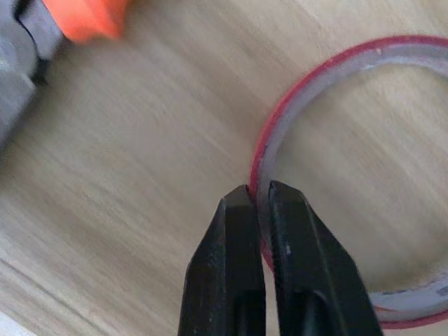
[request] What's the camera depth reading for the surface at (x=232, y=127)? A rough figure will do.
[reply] 4 in
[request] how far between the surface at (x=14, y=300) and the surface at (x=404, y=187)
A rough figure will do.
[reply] 6 in
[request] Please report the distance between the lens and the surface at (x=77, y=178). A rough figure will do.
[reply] 4 in
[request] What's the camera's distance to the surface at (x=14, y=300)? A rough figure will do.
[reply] 5 in
